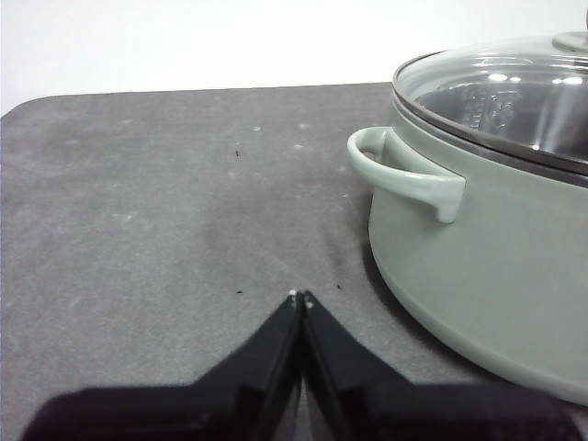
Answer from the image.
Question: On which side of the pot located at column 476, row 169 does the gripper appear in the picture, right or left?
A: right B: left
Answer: B

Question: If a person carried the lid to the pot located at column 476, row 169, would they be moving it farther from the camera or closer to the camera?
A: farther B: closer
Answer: B

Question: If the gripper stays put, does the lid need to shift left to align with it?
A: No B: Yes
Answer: B

